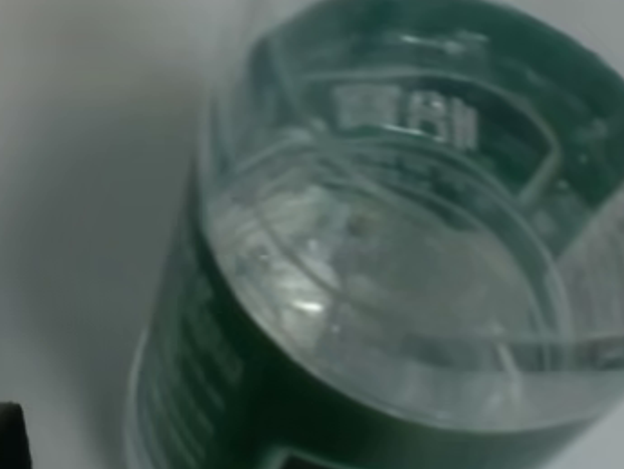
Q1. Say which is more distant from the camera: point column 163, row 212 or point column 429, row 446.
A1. Point column 163, row 212.

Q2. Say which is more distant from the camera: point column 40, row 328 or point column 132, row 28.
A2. Point column 132, row 28.

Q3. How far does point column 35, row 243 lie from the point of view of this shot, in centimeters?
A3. 17.1 centimetres.

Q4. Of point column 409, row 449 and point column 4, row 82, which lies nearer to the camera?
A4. Point column 409, row 449.

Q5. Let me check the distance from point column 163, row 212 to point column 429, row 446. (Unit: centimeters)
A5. 8.7 centimetres.

